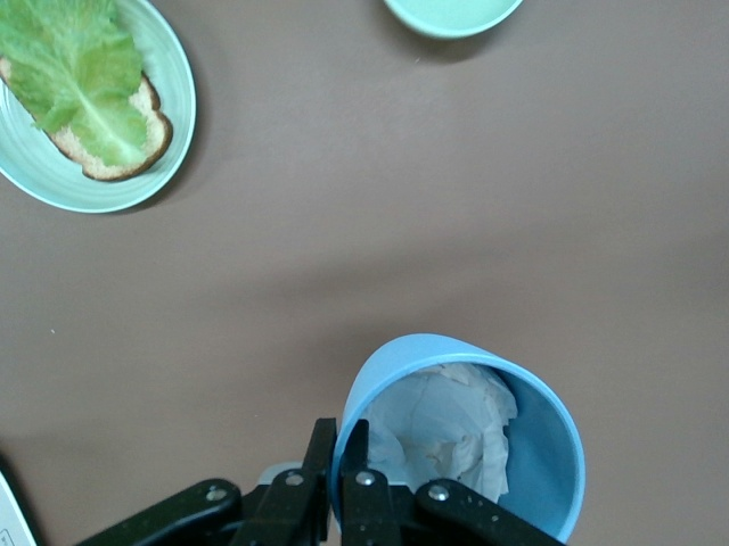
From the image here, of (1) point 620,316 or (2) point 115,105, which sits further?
(1) point 620,316

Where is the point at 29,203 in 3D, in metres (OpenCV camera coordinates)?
(-0.325, -0.072, 0.420)

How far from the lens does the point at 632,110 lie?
0.41 meters

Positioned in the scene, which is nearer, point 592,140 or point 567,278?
point 592,140

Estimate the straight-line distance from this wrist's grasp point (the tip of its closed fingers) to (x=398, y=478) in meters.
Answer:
0.04

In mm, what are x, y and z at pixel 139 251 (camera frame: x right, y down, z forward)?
(-225, -26, 432)

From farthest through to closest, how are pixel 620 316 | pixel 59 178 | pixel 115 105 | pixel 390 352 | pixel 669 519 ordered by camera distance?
pixel 669 519
pixel 620 316
pixel 59 178
pixel 115 105
pixel 390 352

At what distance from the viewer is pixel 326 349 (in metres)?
0.46

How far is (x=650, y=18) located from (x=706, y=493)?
508 millimetres

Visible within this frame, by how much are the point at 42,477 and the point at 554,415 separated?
1.844ft

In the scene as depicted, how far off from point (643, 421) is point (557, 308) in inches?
6.61

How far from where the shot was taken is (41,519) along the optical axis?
19.43 inches

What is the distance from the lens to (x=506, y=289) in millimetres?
446

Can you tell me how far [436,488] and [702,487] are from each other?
56.4cm

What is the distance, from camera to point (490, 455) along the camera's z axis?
179 millimetres

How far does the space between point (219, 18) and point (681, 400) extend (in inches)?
23.76

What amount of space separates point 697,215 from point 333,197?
360mm

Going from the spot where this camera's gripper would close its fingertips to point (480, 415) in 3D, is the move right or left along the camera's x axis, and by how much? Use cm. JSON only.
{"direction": "right", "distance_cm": 5.7}

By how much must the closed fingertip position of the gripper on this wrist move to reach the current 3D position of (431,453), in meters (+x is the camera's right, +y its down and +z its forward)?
(0.037, 0.011, 0.020)

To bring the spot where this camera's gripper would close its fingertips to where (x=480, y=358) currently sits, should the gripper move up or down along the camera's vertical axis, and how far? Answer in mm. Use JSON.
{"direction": "up", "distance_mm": 36}

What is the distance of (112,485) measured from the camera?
0.49 meters

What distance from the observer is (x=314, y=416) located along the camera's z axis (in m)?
0.47

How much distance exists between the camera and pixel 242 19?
390mm

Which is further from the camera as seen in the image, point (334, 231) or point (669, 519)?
point (669, 519)

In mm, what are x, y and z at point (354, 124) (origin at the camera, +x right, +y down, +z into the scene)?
(-12, -143, 410)

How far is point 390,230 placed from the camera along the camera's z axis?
431 millimetres

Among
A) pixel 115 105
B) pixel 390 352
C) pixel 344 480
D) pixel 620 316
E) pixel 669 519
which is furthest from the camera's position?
pixel 669 519
